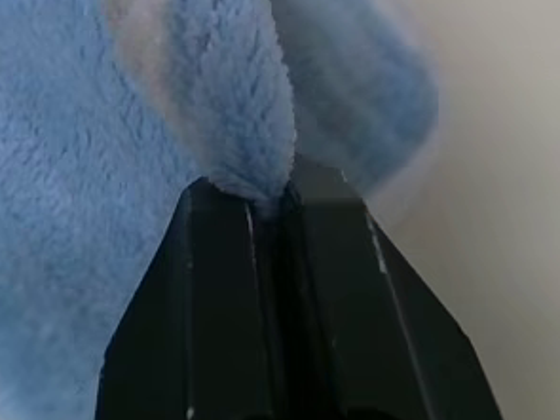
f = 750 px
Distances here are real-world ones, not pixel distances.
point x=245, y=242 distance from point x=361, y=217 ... 1.2 cm
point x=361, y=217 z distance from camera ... 7.5 cm
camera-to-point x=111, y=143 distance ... 11.0 cm
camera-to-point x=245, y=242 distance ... 7.3 cm
